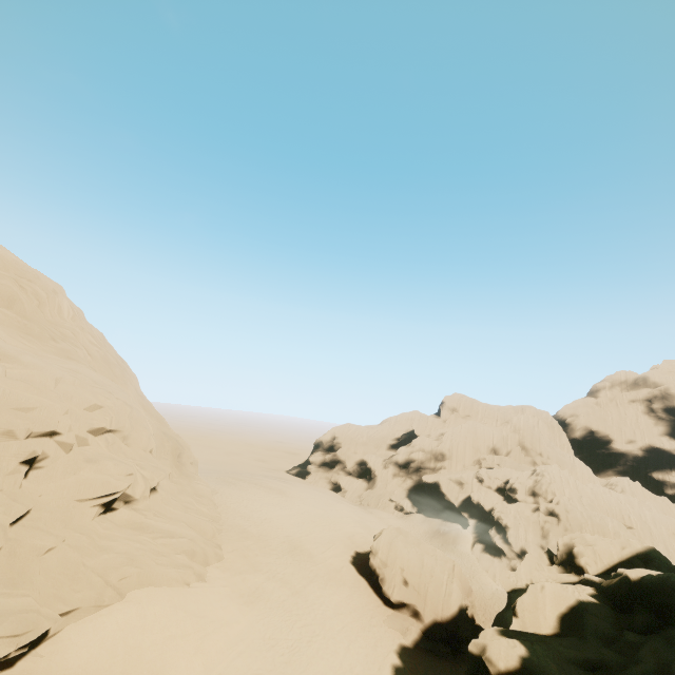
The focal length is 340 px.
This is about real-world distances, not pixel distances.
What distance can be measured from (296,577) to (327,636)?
5368mm

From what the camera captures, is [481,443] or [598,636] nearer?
[598,636]

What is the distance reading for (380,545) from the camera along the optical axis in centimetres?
3164

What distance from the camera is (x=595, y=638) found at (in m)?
9.31

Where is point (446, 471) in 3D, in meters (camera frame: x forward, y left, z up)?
(66.50, -21.51, -26.50)

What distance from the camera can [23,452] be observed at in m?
14.4

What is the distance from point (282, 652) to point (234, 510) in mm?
16684

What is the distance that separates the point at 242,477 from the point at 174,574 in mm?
33511

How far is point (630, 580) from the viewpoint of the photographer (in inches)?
412

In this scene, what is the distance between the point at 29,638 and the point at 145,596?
6844 millimetres

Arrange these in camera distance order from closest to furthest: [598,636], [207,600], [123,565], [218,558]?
[598,636], [123,565], [207,600], [218,558]

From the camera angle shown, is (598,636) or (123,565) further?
(123,565)

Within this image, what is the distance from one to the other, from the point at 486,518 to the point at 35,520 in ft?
178

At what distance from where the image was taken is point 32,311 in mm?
22500

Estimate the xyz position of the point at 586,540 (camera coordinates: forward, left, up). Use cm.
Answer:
(2367, -1749, -1424)

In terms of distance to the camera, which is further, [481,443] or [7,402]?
[481,443]

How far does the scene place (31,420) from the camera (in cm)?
1492

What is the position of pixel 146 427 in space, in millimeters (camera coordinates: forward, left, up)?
(24031, 13630, -6421)

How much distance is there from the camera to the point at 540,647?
8852 mm

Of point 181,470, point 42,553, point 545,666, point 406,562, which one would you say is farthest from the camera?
point 181,470

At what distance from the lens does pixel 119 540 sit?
18.4 meters

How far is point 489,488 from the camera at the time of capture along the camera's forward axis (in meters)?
56.5

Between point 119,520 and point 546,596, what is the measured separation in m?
21.7
